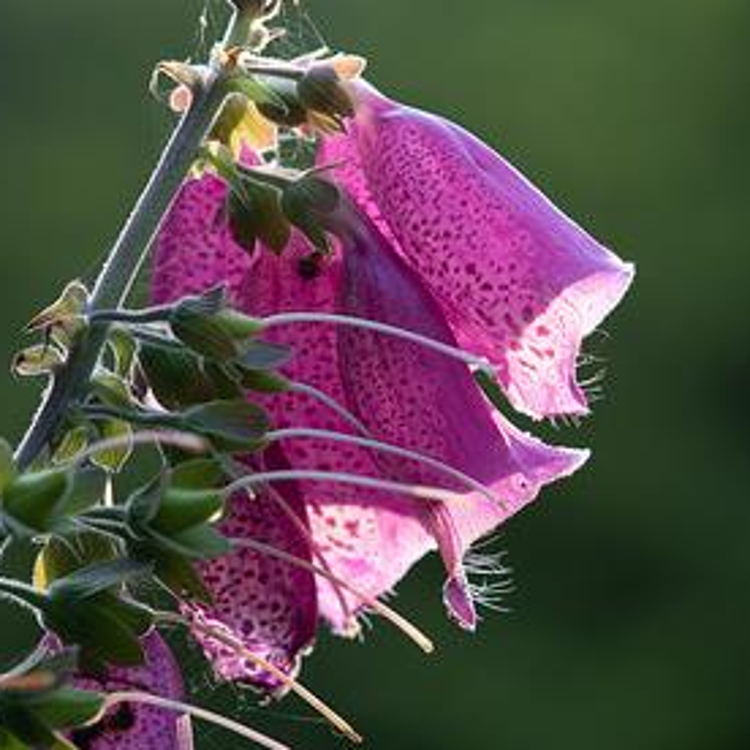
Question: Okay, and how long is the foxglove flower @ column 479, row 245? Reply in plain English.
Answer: Roughly 54mm.

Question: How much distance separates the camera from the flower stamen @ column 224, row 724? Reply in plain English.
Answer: Maybe 398mm.

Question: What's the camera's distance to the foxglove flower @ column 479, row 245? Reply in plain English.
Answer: Looks like 441mm.

